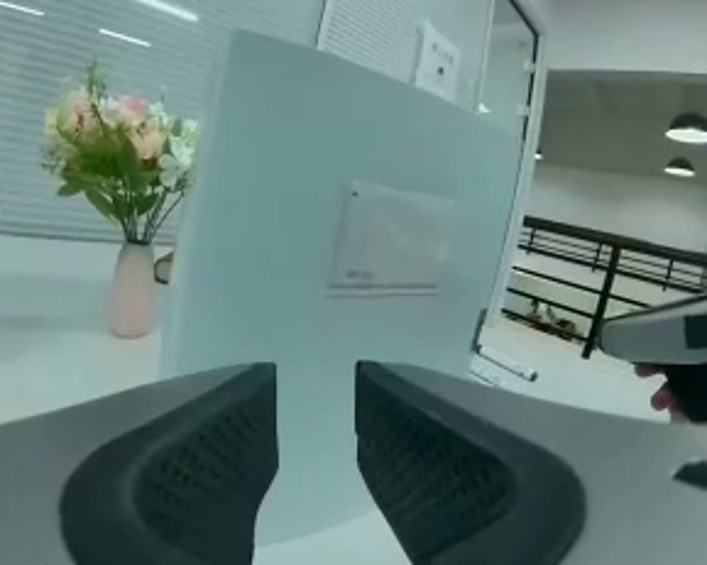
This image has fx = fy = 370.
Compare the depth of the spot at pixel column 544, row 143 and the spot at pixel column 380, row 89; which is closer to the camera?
the spot at pixel column 380, row 89

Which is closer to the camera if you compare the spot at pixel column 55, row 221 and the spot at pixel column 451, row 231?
the spot at pixel column 451, row 231

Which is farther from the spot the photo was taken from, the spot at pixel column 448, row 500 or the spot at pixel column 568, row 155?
the spot at pixel column 568, row 155

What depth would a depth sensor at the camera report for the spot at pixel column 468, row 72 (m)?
about 1.672 metres

